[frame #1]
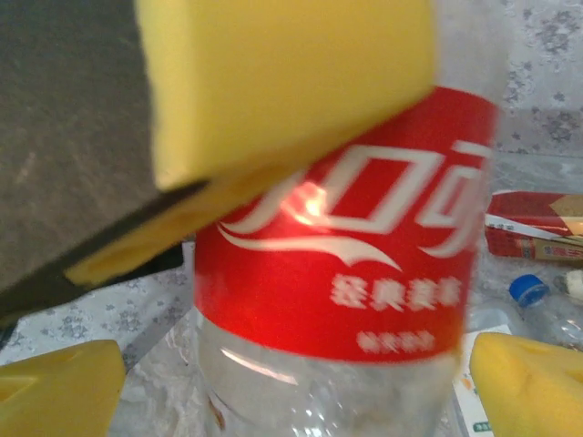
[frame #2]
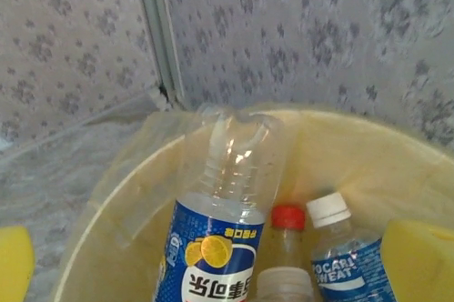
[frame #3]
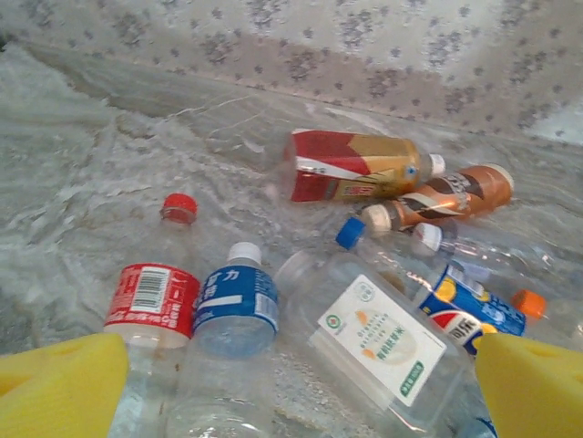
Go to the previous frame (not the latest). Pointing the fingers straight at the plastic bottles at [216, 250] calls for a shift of 0.01 m right and 0.08 m down.
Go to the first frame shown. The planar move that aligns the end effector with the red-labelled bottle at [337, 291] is 0.01 m right and 0.04 m up.
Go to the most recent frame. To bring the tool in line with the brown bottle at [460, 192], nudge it right.
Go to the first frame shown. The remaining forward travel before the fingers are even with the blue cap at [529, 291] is 0.20 m.
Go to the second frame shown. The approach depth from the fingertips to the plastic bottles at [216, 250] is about 0.07 m.
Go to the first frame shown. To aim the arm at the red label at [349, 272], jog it 0.01 m right and 0.04 m up.
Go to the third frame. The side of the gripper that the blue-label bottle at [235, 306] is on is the left.
